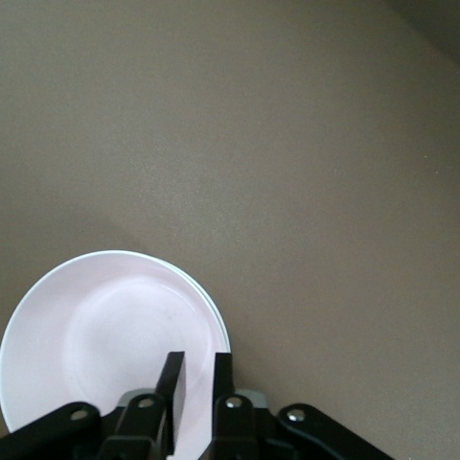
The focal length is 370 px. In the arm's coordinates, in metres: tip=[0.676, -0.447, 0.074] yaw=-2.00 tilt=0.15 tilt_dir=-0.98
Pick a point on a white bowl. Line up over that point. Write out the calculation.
White bowl: at (90, 334)
Spot straight below the gripper: (197, 338)
Offset right in the image ≈ -0.067 m
Offset up in the image ≈ 0.004 m
Image right, in the arm's axes = (cos(yaw), sin(yaw)) = (cos(-2.00), sin(-2.00)) = (-0.416, -0.909)
Image up, in the arm's axes = (-sin(yaw), cos(yaw)) = (0.909, -0.416)
Move = offset right × image right + offset up × image up = -0.067 × (-0.416, -0.909) + 0.004 × (0.909, -0.416) = (0.032, 0.059) m
New position = tip + move = (0.676, -0.447) + (0.032, 0.059) = (0.708, -0.388) m
Length of the move = √(0.032² + 0.059²) = 0.067 m
Lined up already (within 0.02 m)? 0.067 ≥ 0.02, so no
